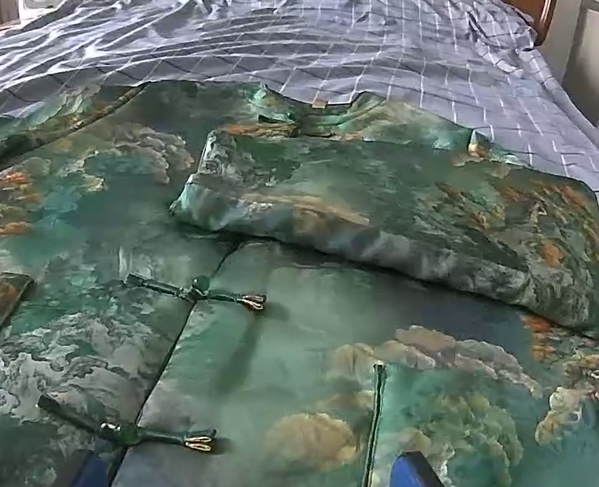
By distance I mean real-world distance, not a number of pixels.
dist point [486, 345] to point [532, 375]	3.5 centimetres.
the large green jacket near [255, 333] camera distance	26.4 centimetres.
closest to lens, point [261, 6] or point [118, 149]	Point [118, 149].
